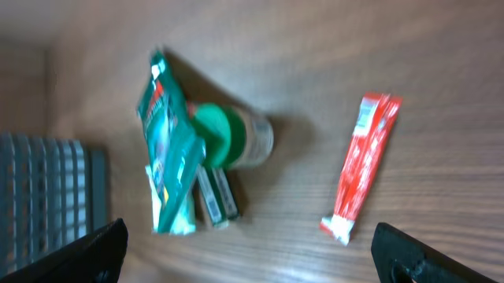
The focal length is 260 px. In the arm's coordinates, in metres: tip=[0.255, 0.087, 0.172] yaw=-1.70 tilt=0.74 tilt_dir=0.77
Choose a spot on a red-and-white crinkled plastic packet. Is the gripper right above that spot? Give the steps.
Red-and-white crinkled plastic packet: pixel (380, 105)
Going straight down, the gripper lands at: (360, 178)
Offset right in the image ~ 0.016 m
Offset up in the image ~ 0.070 m
Image right, in the arm's axes = (cos(yaw), sin(yaw)) = (cos(-1.70), sin(-1.70)) = (-0.129, -0.992)
Image up, in the arm's axes = (-sin(yaw), cos(yaw)) = (0.992, -0.129)
Move = offset right * image right + offset up * image up = 0.016 * (-0.129, -0.992) + 0.070 * (0.992, -0.129) = (0.067, -0.025) m
New position = tip + move = (0.255, 0.087) + (0.067, -0.025) = (0.322, 0.062) m
Length of the move = sqrt(0.067**2 + (-0.025)**2) = 0.072 m
Lined up (within 0.02 m)? 0.072 >= 0.02, so no
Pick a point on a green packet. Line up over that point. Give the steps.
Green packet: pixel (176, 146)
Going straight down, the gripper lands at: (360, 178)
Offset right in the image ~ -0.163 m
Offset up in the image ~ 0.029 m
Image right, in the arm's axes = (cos(yaw), sin(yaw)) = (cos(-1.70), sin(-1.70)) = (-0.129, -0.992)
Image up, in the arm's axes = (-sin(yaw), cos(yaw)) = (0.992, -0.129)
Move = offset right * image right + offset up * image up = -0.163 * (-0.129, -0.992) + 0.029 * (0.992, -0.129) = (0.050, 0.158) m
New position = tip + move = (0.255, 0.087) + (0.050, 0.158) = (0.305, 0.245) m
Length of the move = sqrt(0.050**2 + 0.158**2) = 0.166 m
Lined up to begin with (within 0.02 m)? 0.166 >= 0.02, so no
